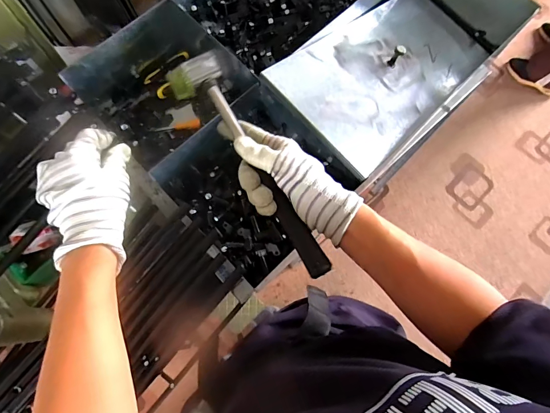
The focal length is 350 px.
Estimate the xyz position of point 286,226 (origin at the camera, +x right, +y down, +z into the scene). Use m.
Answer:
(0.011, 0.019, 0.345)

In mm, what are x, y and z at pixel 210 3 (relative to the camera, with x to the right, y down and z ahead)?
(-104, -326, 565)

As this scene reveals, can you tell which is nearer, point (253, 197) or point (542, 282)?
point (253, 197)

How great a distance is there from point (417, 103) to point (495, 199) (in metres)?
1.127

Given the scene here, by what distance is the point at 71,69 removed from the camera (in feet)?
1.662

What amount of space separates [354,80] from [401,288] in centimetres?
31.5

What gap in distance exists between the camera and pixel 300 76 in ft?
1.617

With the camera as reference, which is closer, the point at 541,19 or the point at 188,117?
the point at 188,117

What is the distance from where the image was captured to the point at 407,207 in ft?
4.595

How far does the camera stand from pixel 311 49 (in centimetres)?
51.6

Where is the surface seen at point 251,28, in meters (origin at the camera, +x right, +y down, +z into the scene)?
(-0.038, -0.283, 0.559)

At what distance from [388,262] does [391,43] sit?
40.8 cm

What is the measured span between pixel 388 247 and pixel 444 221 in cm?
121.1

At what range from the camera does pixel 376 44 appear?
56.5 cm

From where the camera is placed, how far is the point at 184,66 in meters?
0.383

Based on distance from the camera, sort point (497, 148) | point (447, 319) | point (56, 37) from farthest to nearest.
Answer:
1. point (497, 148)
2. point (56, 37)
3. point (447, 319)

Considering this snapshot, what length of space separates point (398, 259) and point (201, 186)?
31.3cm

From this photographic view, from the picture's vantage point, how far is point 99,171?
1.076ft

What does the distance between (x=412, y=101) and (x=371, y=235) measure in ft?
0.999

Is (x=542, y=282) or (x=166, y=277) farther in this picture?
(x=542, y=282)

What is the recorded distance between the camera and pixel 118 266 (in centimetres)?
32.7

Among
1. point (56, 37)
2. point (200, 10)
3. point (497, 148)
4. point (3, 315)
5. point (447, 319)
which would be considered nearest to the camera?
point (447, 319)

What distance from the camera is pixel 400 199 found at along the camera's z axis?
1407 mm
